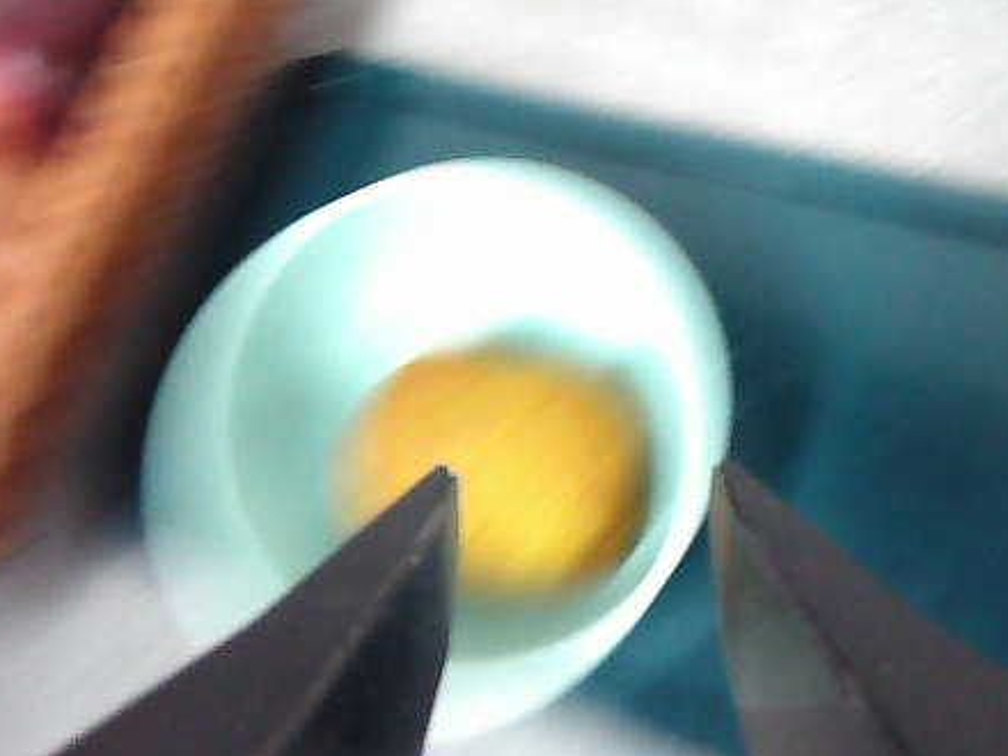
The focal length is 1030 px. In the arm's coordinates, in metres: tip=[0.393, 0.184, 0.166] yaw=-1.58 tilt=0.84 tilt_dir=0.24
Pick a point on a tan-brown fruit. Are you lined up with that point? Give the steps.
Tan-brown fruit: at (498, 468)
Where the gripper would land if lowered vertically: (733, 617)
Error right in the image ≈ -0.045 m
Error up in the image ≈ 0.028 m
Image right, in the arm's axes = (cos(yaw), sin(yaw)) = (cos(-1.58), sin(-1.58)) = (-0.009, -1.000)
Image up, in the arm's axes = (-sin(yaw), cos(yaw)) = (1.000, -0.009)
Move = error right × image right + error up × image up = -0.045 × (-0.009, -1.000) + 0.028 × (1.000, -0.009) = (0.028, 0.045) m
Goal = tip + move = (0.393, 0.184) + (0.028, 0.045) = (0.421, 0.229) m
Length of the move = √(0.028² + 0.045²) = 0.053 m
Lined up (within 0.02 m)? 0.053 ≥ 0.02, so no
